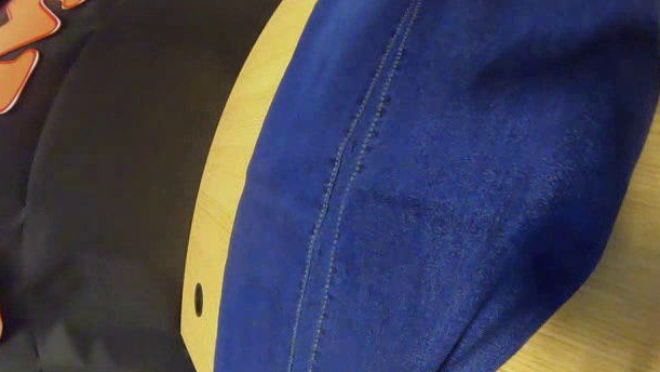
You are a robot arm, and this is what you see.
[INFO] pixel (541, 124) depth (from camera): 108 millimeters
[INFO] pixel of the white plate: Not found
[INFO] jeans position in the image: (430, 161)
